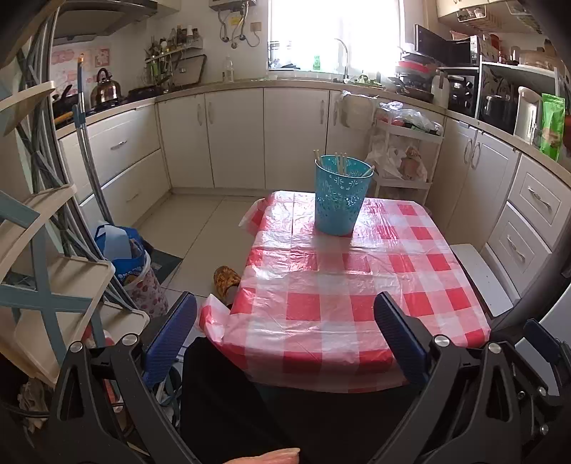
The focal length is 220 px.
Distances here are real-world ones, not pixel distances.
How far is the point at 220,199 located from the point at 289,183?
1.635ft

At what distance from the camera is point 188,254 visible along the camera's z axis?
3.454 feet

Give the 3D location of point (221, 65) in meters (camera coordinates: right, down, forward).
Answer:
(-0.494, -1.332, 1.330)

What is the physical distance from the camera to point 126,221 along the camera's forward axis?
1.05m

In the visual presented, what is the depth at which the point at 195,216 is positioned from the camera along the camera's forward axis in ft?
4.32

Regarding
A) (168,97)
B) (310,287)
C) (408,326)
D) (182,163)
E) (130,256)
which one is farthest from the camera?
(182,163)

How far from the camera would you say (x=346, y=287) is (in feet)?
1.26

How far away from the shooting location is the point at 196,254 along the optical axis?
3.456ft

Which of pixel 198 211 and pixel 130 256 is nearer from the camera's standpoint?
pixel 130 256

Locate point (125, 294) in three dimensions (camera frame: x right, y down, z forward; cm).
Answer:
(-46.8, 18.6, 50.9)

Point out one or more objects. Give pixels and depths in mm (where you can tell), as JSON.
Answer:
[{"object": "slipper", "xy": [226, 280], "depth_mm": 827}, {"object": "blue bag", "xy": [121, 250], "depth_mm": 588}, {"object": "turquoise perforated holder", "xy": [339, 196], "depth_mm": 434}, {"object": "red-and-white checked plastic cover", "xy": [343, 293], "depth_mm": 373}, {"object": "wooden rack", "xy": [46, 250]}]

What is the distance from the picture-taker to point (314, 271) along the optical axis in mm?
413

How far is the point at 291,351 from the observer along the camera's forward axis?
281 millimetres

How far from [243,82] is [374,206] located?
100.1cm

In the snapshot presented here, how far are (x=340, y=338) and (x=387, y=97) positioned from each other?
1.23m

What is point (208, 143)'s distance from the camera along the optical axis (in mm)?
1272

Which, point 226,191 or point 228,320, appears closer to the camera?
point 228,320

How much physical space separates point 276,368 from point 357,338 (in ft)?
0.43
